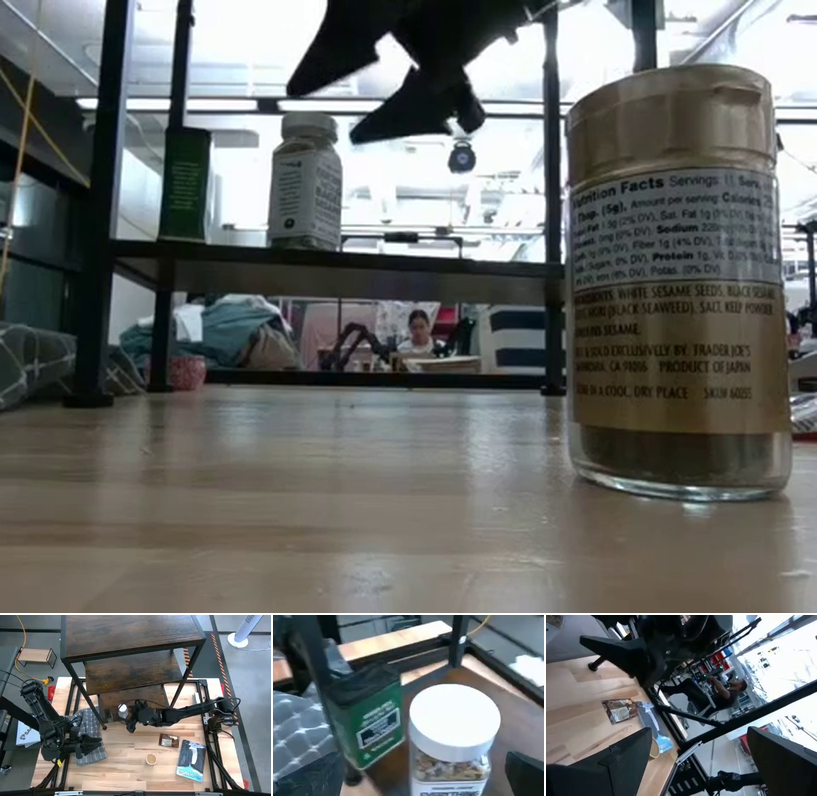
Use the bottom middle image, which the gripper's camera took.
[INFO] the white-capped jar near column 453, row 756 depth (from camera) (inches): 4.4
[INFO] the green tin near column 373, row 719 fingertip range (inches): 3.7
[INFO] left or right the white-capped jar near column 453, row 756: right
